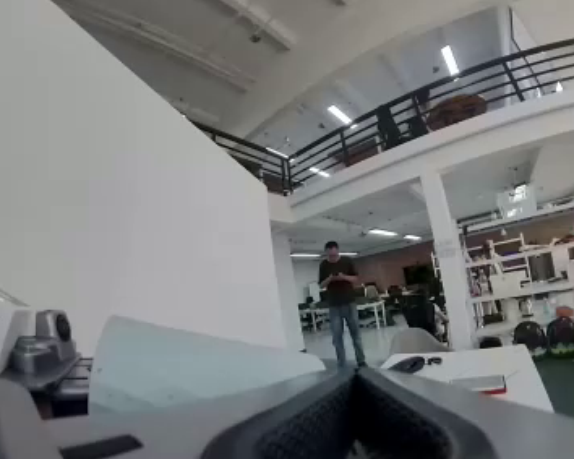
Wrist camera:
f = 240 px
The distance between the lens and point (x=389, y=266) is 771 cm.
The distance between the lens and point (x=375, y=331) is 568 cm.
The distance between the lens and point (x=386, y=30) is 333 cm.
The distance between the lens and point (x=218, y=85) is 597 cm.
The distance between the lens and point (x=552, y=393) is 88 cm.
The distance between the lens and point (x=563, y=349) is 117 cm.
